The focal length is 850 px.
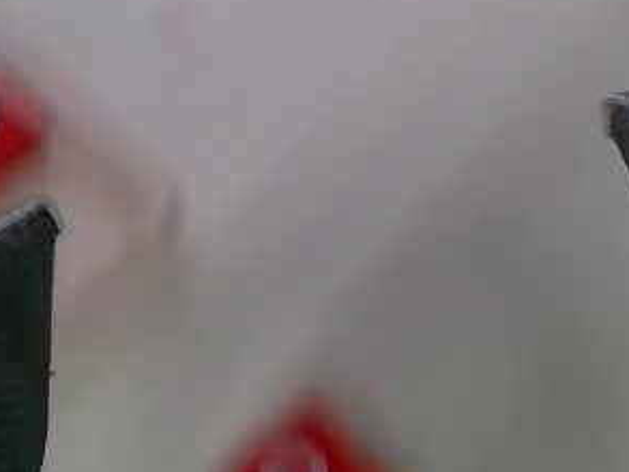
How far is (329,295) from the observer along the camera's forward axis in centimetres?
21.2

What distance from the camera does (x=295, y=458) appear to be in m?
0.188

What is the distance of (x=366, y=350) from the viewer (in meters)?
0.203

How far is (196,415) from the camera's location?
0.194m

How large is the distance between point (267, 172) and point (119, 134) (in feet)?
0.144

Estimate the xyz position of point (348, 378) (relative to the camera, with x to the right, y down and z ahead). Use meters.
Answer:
(0.007, 0.032, 0.199)

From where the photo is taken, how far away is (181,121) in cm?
23.9

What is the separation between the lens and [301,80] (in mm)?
249

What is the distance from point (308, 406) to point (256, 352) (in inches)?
0.71

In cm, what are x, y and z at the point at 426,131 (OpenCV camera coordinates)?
(3.1, -2.9, 23.7)

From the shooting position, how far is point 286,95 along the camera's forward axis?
24.5 cm

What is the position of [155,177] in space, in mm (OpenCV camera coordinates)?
(-43, -16, 229)

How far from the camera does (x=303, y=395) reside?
0.645 feet

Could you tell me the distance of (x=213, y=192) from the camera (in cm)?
22.7

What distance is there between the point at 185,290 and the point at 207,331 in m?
0.013

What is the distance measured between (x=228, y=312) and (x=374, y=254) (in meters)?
0.039

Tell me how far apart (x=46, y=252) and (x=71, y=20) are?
0.584 ft
